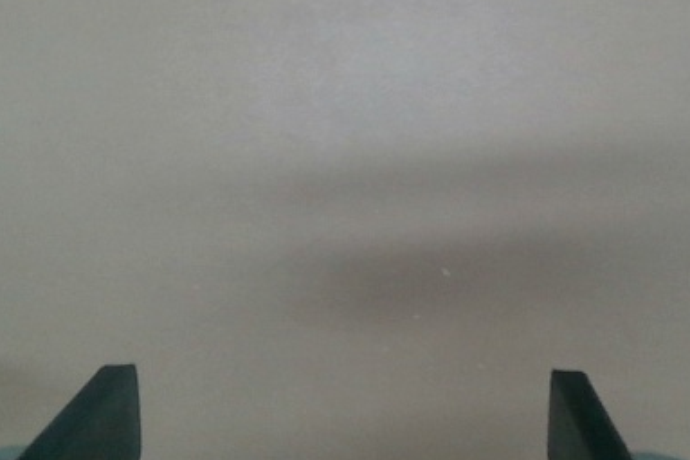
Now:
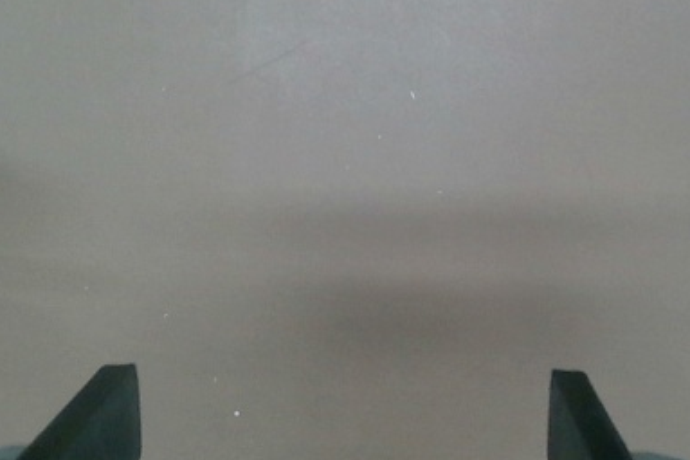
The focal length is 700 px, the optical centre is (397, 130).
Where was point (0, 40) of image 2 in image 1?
[28, 251]
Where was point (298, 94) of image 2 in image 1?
[329, 279]
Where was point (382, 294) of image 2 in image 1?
out of view
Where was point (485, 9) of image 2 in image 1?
[509, 177]
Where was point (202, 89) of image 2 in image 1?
[233, 282]
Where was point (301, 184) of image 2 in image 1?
[342, 367]
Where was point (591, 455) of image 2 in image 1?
on the gripper
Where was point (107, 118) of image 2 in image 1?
[141, 318]
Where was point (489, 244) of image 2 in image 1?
[535, 408]
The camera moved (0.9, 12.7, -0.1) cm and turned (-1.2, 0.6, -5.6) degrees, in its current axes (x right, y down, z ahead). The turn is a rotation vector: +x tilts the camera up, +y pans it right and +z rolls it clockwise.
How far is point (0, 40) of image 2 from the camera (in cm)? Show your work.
Same point in image 1: (28, 251)
Lens distortion: small
With the camera's turn undone = (28, 251) rotated by (1.2, -0.6, 5.6) degrees = (10, 200)
Disparity in y = 200 - 40 = 160 px
Pixels from centre = 200 - 130 = 70 px
Depth = (focal length * move down - pixels from centre * move ahead) / disparity = (700 * 12.7 - 70 * (-0.1)) / 160 = (8890 - (-7)) / 160 = 8897 / 160 = 55.6 cm
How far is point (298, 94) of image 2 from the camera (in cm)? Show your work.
Same point in image 1: (329, 279)
Lens distortion: small
With the camera's turn undone = (329, 279) rotated by (1.2, -0.6, 5.6) degrees = (308, 256)
Disparity in y = 256 - 94 = 162 px
Pixels from centre = 256 - 130 = 126 px
Depth = (focal length * move down - pixels from centre * move ahead) / disparity = (700 * 12.7 - 126 * (-0.1)) / 162 = (8890 - (-12.6)) / 162 = 8902.6 / 162 = 55.0 cm
